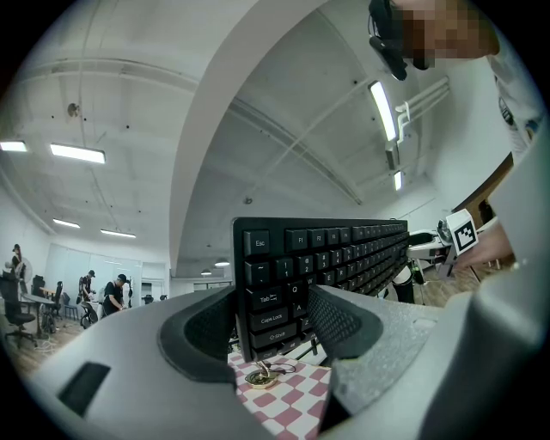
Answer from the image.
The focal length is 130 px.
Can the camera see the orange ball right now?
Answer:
no
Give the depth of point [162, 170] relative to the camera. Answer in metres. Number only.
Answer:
2.17
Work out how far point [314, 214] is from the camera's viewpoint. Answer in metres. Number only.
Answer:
5.28
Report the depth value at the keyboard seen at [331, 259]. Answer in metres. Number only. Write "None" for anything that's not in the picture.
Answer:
0.13
